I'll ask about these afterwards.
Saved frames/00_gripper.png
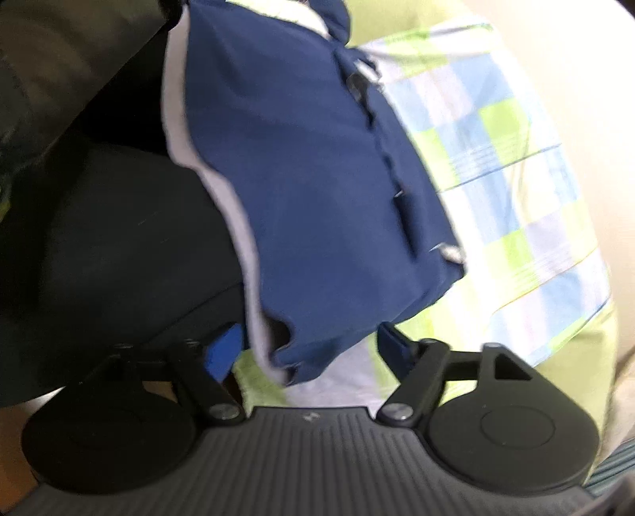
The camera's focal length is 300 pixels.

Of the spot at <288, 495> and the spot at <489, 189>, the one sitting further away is the spot at <489, 189>.
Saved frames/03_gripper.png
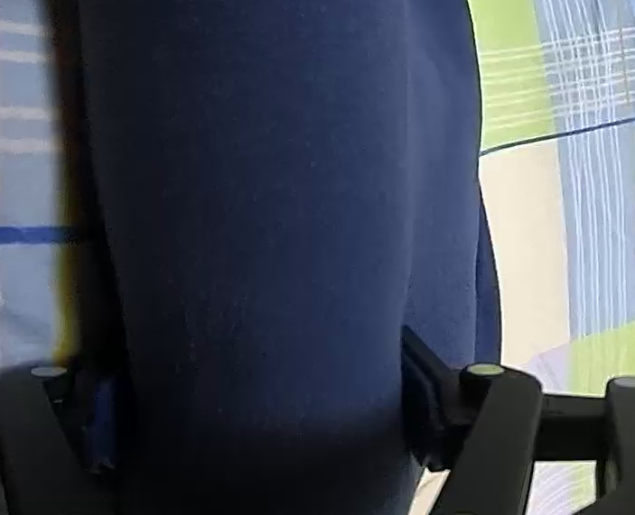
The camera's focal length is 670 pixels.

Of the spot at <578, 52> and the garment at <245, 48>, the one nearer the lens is the garment at <245, 48>.
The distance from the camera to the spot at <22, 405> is 3.4 in.
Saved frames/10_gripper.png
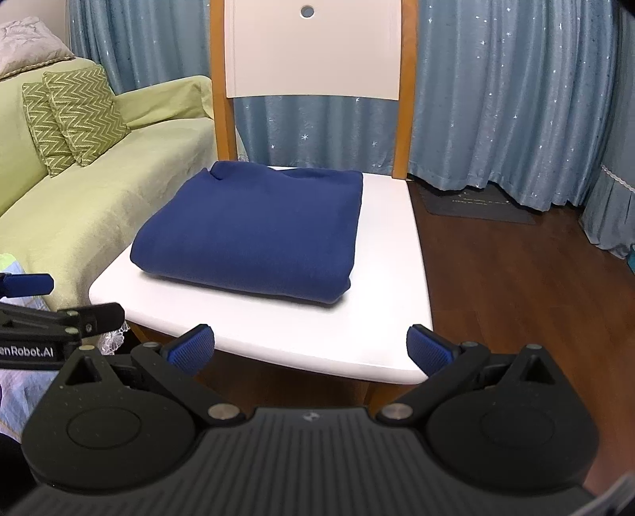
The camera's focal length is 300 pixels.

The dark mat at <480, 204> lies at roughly 55.0 in from the camera.
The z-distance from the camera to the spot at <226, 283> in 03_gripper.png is 4.3 in.
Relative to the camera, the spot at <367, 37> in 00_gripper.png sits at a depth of 26.5 in.
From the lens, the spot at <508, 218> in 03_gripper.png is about 16.9 in away.
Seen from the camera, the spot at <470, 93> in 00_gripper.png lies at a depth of 23.2 in.
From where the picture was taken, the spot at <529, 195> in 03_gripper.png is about 16.9 in away.
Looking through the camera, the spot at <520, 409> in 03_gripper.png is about 3.5 in away.
